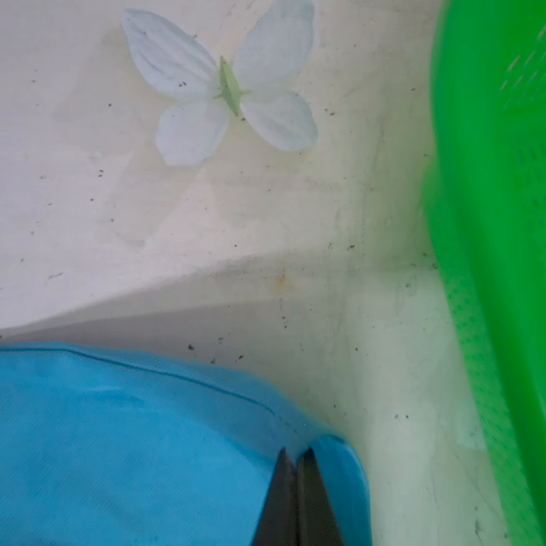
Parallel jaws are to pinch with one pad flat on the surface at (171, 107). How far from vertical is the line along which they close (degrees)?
0°
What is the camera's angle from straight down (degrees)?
4°
